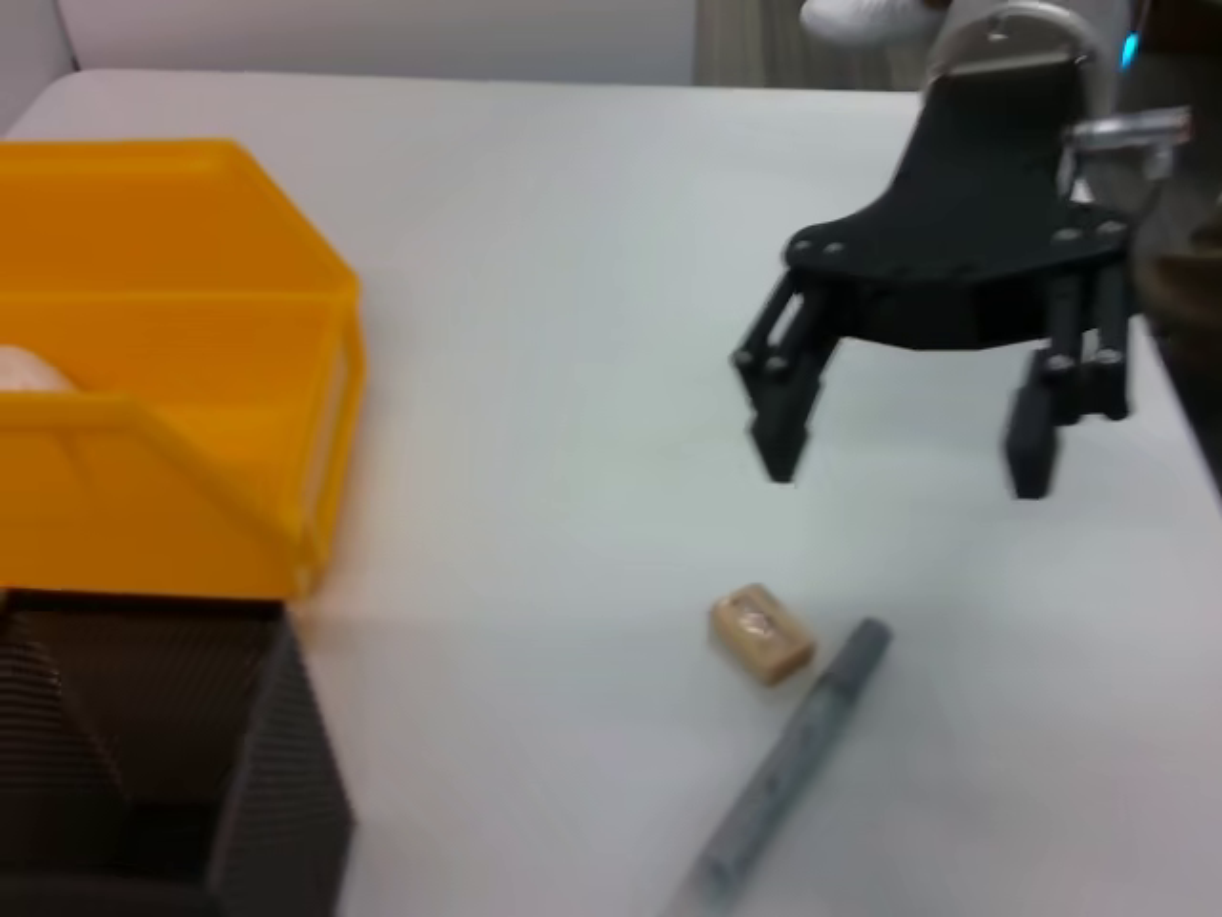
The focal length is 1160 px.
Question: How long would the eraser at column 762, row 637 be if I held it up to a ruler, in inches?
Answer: I make the eraser at column 762, row 637 about 1.4 inches.

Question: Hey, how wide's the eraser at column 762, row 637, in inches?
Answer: I'd say 1.0 inches.

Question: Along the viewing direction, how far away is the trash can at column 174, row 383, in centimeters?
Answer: I'd estimate 48.6 centimeters.

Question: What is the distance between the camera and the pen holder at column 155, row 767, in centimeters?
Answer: 34.7 centimeters or so.

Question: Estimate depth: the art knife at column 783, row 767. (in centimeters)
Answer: The camera is 36.5 centimeters from the art knife at column 783, row 767.

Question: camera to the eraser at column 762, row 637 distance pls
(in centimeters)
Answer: 40.1 centimeters.

